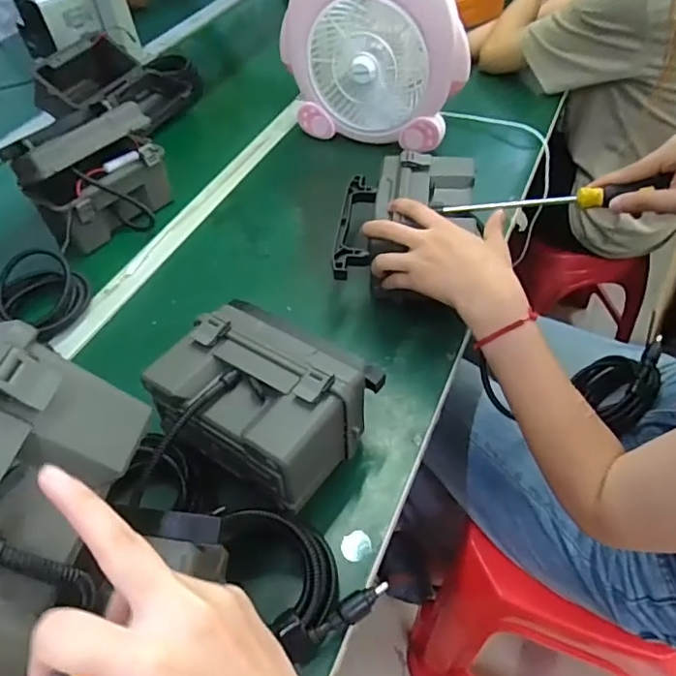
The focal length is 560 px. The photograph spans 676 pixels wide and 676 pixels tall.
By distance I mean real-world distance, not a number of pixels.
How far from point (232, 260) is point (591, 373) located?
0.48 meters

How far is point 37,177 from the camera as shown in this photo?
0.67 m

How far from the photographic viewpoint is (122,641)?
207mm

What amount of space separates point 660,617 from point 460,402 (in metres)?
0.29

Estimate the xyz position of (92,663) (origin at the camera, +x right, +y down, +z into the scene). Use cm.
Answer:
(-8.9, 11.8, 20.2)

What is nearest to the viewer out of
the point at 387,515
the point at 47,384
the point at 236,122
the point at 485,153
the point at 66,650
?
the point at 66,650

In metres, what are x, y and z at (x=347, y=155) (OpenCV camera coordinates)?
(0.014, -0.285, 0.871)

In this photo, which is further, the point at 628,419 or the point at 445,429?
the point at 445,429

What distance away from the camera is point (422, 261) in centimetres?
52.5

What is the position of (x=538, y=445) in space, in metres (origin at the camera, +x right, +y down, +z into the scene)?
(0.176, 0.095, 0.488)

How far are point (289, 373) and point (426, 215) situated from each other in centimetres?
21.1

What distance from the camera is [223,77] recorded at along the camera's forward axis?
1.43m

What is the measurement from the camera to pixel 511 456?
0.64 m

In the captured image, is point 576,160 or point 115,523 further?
point 576,160

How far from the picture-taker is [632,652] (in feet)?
2.06

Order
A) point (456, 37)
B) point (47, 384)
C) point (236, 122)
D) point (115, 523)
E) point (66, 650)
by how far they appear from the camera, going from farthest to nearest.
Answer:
point (236, 122) > point (456, 37) > point (47, 384) > point (115, 523) > point (66, 650)

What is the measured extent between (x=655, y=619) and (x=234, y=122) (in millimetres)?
1377

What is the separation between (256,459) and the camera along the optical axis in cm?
43.2

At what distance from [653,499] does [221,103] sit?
1.38 metres

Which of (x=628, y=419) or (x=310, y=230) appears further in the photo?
(x=310, y=230)

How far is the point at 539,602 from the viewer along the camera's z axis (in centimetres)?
65.8

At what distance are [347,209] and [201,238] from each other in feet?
0.66

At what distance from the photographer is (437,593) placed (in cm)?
90.0
